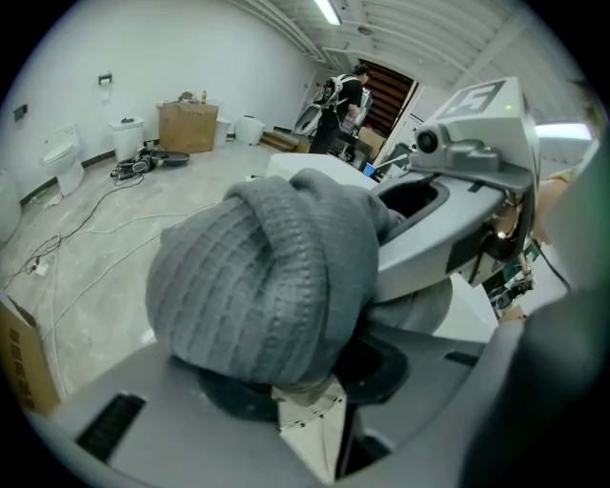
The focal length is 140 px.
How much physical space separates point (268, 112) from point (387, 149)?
283.1 cm

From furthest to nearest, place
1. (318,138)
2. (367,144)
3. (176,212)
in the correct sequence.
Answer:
1. (367,144)
2. (318,138)
3. (176,212)

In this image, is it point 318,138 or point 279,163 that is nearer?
point 279,163

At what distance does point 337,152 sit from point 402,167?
1371 millimetres

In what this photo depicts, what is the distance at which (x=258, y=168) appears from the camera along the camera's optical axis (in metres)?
1.674

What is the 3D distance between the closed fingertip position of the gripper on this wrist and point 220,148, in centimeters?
261.2

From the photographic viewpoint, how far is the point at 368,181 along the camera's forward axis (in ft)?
2.711

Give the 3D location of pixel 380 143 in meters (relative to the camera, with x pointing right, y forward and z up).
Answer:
(1.495, 2.210, 1.921)

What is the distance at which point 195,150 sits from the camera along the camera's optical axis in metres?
1.409

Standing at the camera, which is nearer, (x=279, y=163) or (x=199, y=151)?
(x=279, y=163)

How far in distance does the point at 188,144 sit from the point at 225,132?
0.728 metres

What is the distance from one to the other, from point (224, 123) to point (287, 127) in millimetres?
2584

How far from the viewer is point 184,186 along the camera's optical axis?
0.958m

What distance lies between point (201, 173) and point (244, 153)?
1019 millimetres

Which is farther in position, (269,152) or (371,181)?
(269,152)

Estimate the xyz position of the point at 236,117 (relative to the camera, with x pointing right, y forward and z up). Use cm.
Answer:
(-128.6, 210.9, 246.5)

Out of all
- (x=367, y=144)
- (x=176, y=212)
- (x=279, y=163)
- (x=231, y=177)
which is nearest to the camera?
(x=279, y=163)

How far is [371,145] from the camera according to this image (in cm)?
230.4

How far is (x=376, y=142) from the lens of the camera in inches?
87.81

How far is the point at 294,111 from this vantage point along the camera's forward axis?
321.9cm

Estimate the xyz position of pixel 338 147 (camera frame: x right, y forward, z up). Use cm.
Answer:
(79.6, 275.7, 212.7)

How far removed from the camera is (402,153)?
2297 mm

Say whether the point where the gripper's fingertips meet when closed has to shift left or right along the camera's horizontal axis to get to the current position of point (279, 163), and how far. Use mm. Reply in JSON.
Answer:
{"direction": "left", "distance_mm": 75}

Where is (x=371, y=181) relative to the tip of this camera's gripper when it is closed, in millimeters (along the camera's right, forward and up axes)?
(445, 741, 464)

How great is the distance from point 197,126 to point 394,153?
344.8 centimetres

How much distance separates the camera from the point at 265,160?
1971 millimetres
